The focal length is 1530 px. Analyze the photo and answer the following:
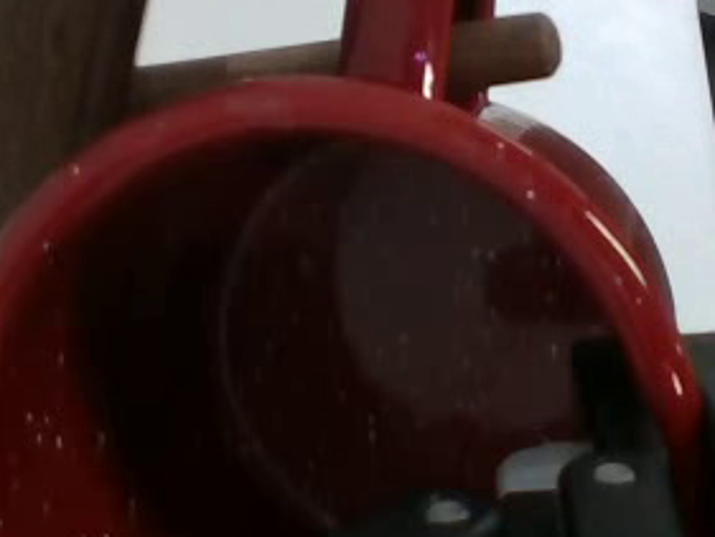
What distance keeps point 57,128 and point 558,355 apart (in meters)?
0.082

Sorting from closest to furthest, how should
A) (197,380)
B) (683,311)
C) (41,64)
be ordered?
(41,64) → (197,380) → (683,311)

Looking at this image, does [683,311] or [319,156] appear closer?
[319,156]

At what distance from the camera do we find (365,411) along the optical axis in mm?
251

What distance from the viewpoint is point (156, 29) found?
609 millimetres

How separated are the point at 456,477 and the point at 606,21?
0.483 m

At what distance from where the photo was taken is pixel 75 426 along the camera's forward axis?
22.5 cm

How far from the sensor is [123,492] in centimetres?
23.6

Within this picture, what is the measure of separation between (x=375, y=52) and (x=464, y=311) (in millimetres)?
59

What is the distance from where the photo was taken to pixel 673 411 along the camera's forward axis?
0.569ft

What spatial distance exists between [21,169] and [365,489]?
0.251ft

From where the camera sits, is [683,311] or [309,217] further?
[683,311]

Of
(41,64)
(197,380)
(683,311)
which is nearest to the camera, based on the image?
(41,64)

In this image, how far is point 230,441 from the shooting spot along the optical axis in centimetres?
25.3

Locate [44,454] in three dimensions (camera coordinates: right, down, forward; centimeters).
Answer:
(-4.4, 2.6, 21.8)

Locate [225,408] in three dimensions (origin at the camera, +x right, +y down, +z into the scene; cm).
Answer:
(-2.2, 2.3, 25.2)

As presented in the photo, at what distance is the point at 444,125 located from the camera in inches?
6.75

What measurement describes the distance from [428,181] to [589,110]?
1.441 ft

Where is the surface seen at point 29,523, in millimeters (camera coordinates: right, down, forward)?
(-45, 35, 213)

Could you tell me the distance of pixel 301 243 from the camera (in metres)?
0.242

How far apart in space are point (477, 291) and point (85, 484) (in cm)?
6.5

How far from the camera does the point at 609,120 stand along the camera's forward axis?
0.657 meters

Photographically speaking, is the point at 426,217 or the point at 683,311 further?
the point at 683,311
